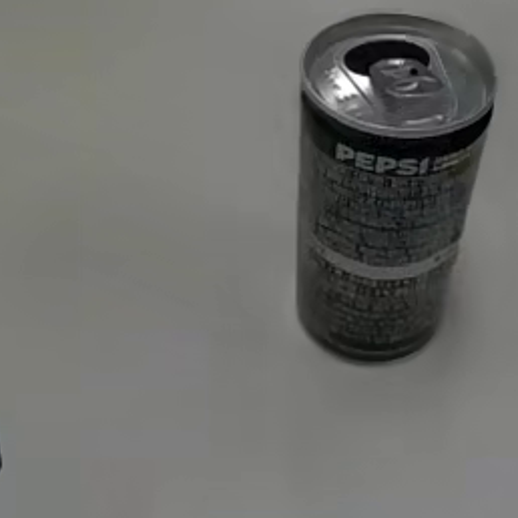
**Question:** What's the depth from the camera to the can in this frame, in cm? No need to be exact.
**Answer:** Roughly 21 cm.

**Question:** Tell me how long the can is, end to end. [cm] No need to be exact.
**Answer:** Roughly 11 cm.

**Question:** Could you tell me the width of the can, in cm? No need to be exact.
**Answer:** Roughly 5 cm.

